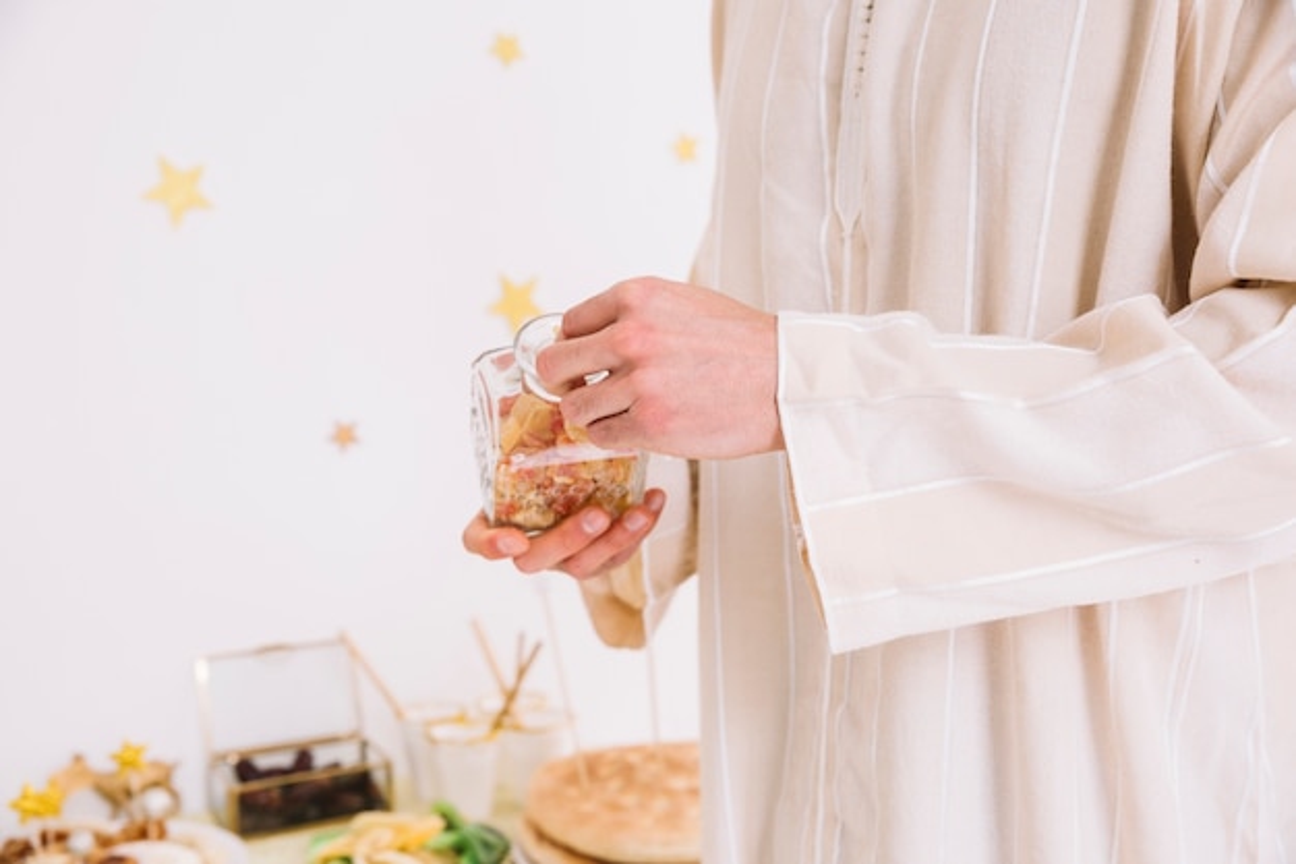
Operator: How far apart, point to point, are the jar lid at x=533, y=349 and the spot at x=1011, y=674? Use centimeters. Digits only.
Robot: 29.7
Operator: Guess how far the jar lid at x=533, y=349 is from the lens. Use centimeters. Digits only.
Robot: 95.5
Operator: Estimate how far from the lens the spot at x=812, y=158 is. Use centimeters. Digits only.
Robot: 110.8
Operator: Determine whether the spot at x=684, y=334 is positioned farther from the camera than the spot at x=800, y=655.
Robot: No
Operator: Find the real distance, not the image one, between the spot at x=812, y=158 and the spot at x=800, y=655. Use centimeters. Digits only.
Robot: 29.4
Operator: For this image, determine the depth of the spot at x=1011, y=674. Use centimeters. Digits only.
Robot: 97.3
